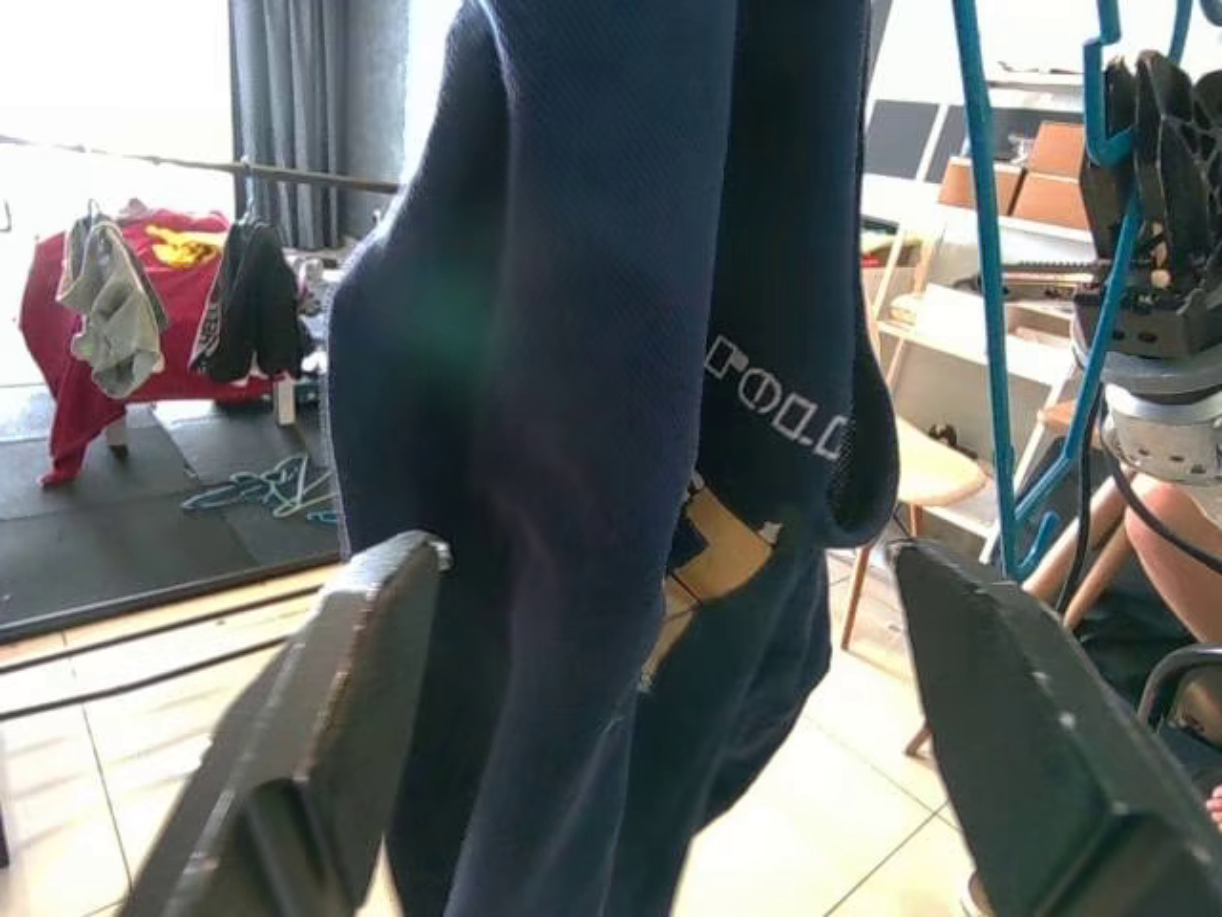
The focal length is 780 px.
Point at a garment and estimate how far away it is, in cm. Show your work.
Pixel: (104, 285)
Endpoints: (68, 234), (143, 383)
Size in pixels = sqrt((143 - 68)^2 + (383 - 234)^2) = 167 px
Real size ≈ 19.7 cm
Depth = focal length * real size / size in pixels = 780 * 19.7 / 167 = 92.0 cm
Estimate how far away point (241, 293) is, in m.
1.038
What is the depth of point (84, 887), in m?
0.963
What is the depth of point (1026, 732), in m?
0.076
